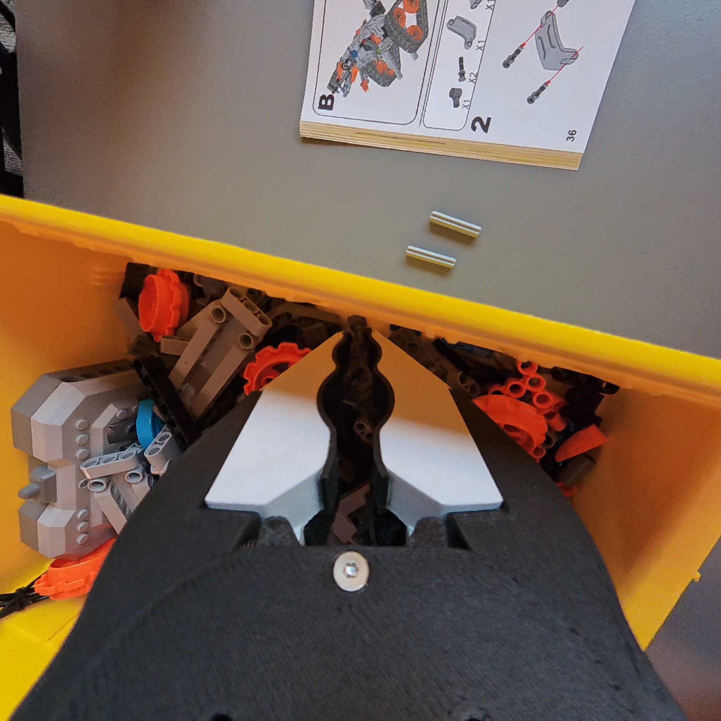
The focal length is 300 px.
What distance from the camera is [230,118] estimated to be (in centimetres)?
15.3

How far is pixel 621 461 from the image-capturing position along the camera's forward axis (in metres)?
0.12

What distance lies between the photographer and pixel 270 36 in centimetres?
14.0

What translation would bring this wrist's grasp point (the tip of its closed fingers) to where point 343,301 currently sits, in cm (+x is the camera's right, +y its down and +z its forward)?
(-0.3, 0.3, -9.2)

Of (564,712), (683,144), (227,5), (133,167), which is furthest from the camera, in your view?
(133,167)

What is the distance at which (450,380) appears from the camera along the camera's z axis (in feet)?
0.47

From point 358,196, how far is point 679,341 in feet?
0.51

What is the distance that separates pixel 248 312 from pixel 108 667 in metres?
0.11

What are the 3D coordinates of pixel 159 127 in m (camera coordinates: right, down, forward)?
(-0.107, -0.124, 0.162)

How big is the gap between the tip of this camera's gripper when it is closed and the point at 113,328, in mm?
144

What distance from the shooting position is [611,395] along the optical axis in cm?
13.6

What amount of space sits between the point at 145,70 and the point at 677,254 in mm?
266

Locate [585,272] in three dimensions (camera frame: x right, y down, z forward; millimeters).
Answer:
(99, -39, 133)

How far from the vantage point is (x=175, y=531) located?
59 millimetres

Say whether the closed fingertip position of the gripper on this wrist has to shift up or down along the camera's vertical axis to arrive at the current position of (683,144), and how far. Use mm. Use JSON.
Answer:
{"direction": "up", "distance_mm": 69}

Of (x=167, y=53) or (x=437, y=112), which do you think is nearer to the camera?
(x=437, y=112)

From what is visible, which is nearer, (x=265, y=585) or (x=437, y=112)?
(x=265, y=585)

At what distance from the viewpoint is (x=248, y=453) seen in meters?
0.07

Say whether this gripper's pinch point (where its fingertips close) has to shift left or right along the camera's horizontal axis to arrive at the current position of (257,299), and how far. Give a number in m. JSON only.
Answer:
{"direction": "left", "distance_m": 0.049}

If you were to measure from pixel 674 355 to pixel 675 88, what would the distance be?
0.14m

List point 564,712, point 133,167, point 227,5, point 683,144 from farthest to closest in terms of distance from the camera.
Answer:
1. point 133,167
2. point 227,5
3. point 683,144
4. point 564,712

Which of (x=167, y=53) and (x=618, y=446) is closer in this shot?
(x=618, y=446)

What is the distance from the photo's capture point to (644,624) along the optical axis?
0.11 meters

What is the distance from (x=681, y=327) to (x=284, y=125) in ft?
0.66

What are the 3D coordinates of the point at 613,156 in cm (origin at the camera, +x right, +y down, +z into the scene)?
(10.2, -8.2, 12.2)

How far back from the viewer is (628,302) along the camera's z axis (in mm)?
131

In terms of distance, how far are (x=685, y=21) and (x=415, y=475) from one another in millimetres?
186
